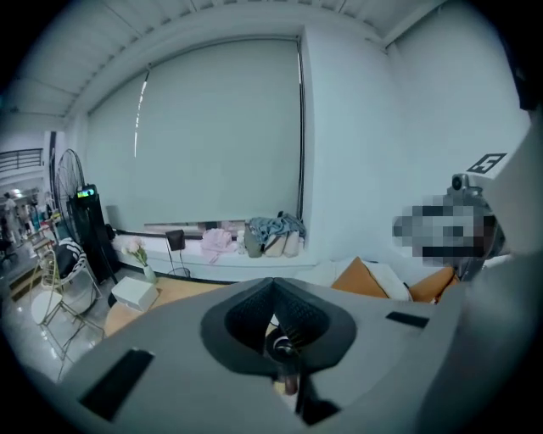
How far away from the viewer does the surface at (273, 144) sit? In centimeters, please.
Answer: 101.5 cm
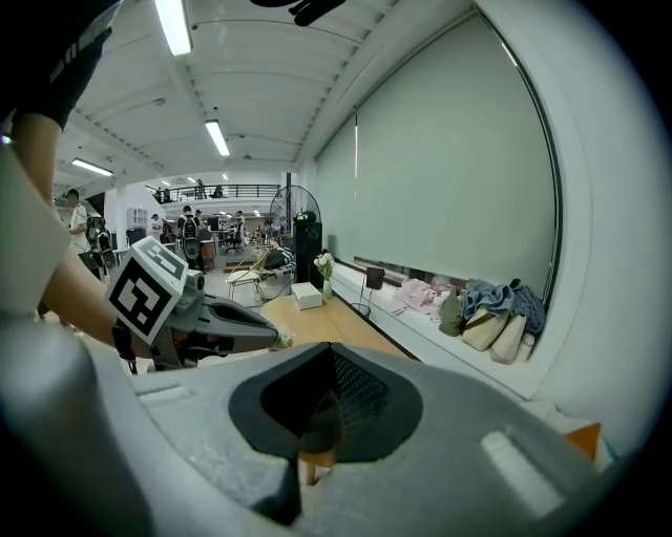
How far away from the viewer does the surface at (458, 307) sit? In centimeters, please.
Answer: 68.0 cm
